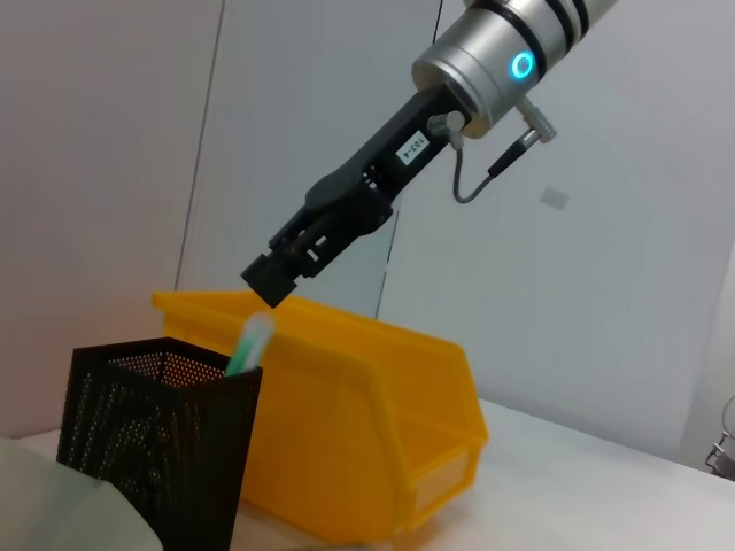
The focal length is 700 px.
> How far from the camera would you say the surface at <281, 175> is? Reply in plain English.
It's about 28 in away.
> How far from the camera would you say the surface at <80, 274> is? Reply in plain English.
It's about 20 in away.
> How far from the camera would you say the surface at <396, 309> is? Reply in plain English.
It's about 38 in away.
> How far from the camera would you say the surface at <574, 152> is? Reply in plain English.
It's about 34 in away.
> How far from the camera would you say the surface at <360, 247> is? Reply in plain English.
It's about 35 in away.
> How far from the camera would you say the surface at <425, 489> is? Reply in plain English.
It's about 17 in away.
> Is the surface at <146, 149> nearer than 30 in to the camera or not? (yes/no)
Yes
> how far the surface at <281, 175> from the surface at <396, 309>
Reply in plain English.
Around 13 in.
